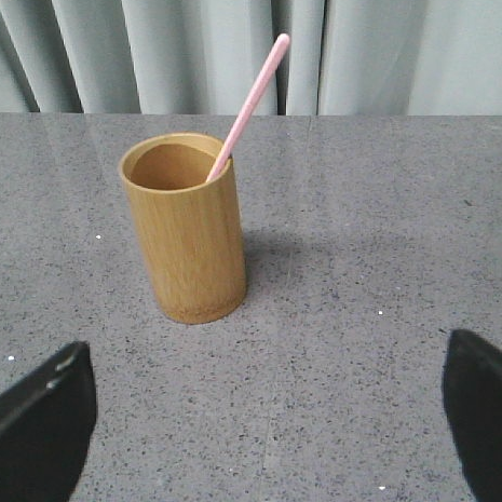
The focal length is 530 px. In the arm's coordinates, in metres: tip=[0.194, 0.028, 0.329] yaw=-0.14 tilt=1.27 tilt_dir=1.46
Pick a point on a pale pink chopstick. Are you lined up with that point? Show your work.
Pale pink chopstick: pixel (282, 43)
Where the gripper would land if it went straight down: below the picture
Offset right in the picture ≈ 0.006 m
Offset up in the picture ≈ 0.242 m
Picture right, in the arm's axes = (cos(yaw), sin(yaw)) = (cos(-0.14), sin(-0.14)) = (0.990, -0.140)
Picture up, in the arm's axes = (-sin(yaw), cos(yaw)) = (0.140, 0.990)
Move = offset right × picture right + offset up × picture up = 0.006 × (0.990, -0.140) + 0.242 × (0.140, 0.990) = (0.040, 0.239) m
Target = tip + move = (0.194, 0.028) + (0.040, 0.239) = (0.234, 0.267) m
Length of the move = √(0.040² + 0.239²) = 0.242 m
Lined up (within 0.02 m)? 0.242 ≥ 0.02, so no
